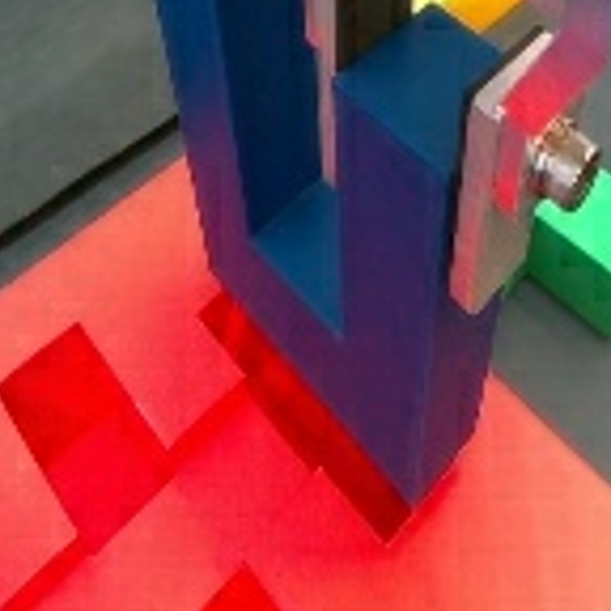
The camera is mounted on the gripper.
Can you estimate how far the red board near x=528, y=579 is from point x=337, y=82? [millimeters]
Approximately 129 mm

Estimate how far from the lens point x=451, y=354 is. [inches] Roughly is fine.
Approximately 6 in

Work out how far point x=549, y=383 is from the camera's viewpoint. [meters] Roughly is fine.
Approximately 0.30 m

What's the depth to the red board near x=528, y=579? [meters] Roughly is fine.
Approximately 0.20 m

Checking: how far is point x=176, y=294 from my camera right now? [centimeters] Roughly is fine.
Approximately 27 cm

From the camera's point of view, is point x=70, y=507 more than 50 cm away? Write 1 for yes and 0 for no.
0

